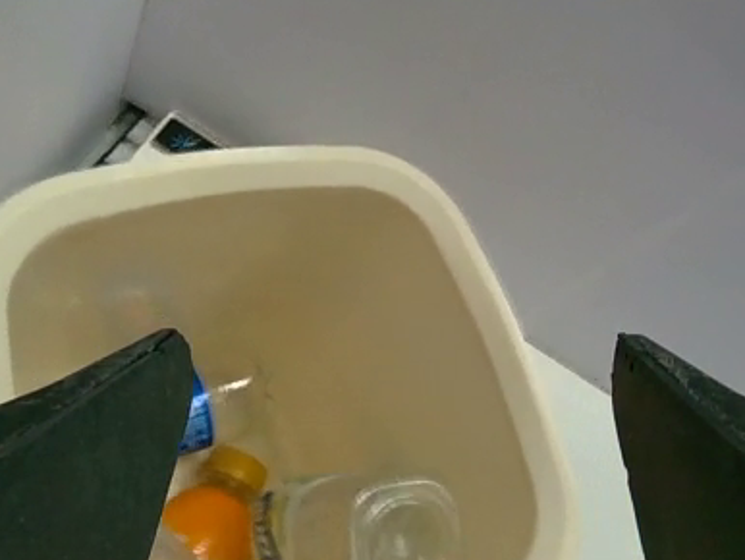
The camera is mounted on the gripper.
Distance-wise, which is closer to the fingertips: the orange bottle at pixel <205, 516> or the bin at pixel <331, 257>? The bin.
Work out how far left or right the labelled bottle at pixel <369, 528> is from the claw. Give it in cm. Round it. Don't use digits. Left by two centimetres.
